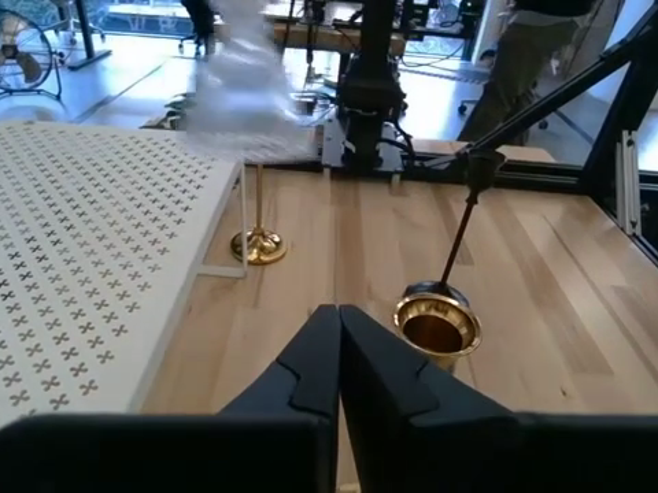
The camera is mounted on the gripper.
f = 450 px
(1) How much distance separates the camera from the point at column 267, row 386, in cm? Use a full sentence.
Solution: The depth of the point at column 267, row 386 is 6.5 cm.
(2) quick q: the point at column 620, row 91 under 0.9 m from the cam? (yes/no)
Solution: yes
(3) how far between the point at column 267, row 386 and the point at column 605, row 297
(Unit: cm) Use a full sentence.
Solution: The segment joining the point at column 267, row 386 and the point at column 605, row 297 has a length of 55.6 cm.
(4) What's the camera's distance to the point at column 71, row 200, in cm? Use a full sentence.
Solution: The range from the camera to the point at column 71, row 200 is 29.2 cm.
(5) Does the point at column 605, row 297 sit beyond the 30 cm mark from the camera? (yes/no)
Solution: yes
